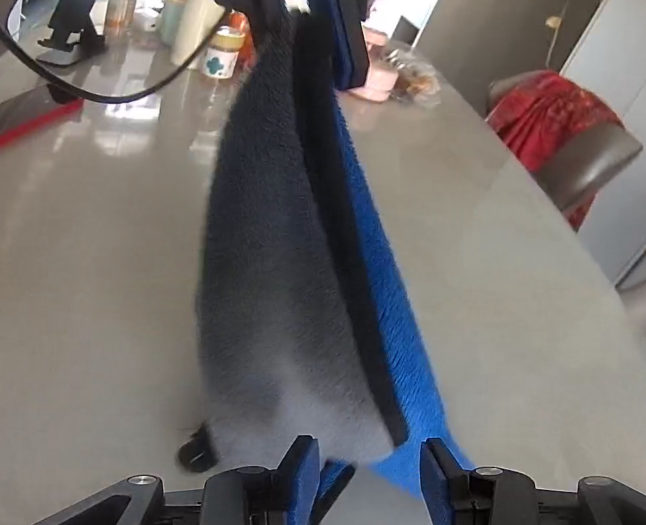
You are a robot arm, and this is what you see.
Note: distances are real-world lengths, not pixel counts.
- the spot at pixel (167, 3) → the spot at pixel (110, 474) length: 0.723 metres.
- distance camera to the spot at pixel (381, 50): 0.807 metres.
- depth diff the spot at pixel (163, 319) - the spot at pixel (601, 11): -1.224 metres.
